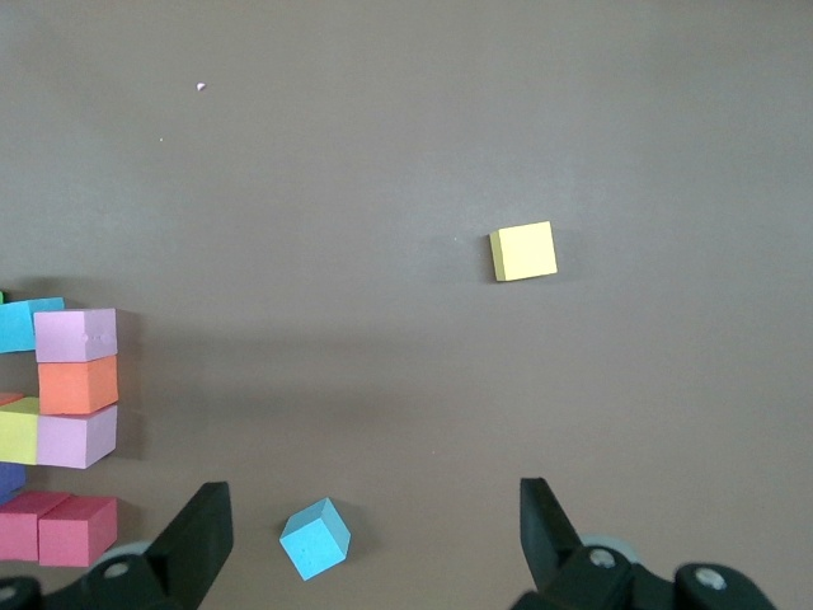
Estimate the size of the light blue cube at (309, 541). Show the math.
Real size ≈ 7.6 cm
Edge pixels: (288, 554), (344, 523)
Size in pixels = √((344 − 288)² + (554 − 523)²) = 64 px
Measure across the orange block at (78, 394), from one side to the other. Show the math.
Real size ≈ 6.1 cm
Edge pixels: (77, 363), (79, 413)
Size in pixels = √((79 − 77)² + (413 − 363)²) = 50 px
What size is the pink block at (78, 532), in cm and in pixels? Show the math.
Real size ≈ 8.3 cm
Edge pixels: (78, 497), (78, 566)
Size in pixels = 566 − 497 = 69 px
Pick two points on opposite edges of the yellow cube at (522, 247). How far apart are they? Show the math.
Real size ≈ 5.7 cm
Edge pixels: (519, 226), (527, 277)
Size in pixels = √((527 − 519)² + (277 − 226)²) = 52 px
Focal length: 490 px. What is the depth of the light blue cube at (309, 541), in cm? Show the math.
Distance from the camera = focal length × real size ÷ size in pixels = 490 × 7.6 ÷ 64 = 58.2 cm
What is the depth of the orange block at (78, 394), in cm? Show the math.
Distance from the camera = focal length × real size ÷ size in pixels = 490 × 6.1 ÷ 50 = 59.8 cm
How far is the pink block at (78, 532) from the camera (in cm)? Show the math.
Distance from the camera = focal length × real size ÷ size in pixels = 490 × 8.3 ÷ 69 = 58.9 cm
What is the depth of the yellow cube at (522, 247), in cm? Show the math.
Distance from the camera = focal length × real size ÷ size in pixels = 490 × 5.7 ÷ 52 = 53.7 cm
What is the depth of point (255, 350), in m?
0.629
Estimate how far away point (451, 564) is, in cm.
64.8
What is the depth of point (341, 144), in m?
0.607
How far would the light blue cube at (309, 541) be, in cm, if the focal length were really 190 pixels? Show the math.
Distance from the camera = focal length × real size ÷ size in pixels = 190 × 7.6 ÷ 64 = 22.6 cm
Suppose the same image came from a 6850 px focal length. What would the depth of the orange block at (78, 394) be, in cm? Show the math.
Distance from the camera = focal length × real size ÷ size in pixels = 6850 × 6.1 ÷ 50 = 835.7 cm
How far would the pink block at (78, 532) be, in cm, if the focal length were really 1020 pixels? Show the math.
Distance from the camera = focal length × real size ÷ size in pixels = 1020 × 8.3 ÷ 69 = 122.7 cm
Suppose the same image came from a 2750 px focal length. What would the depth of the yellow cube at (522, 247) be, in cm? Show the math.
Distance from the camera = focal length × real size ÷ size in pixels = 2750 × 5.7 ÷ 52 = 301.4 cm
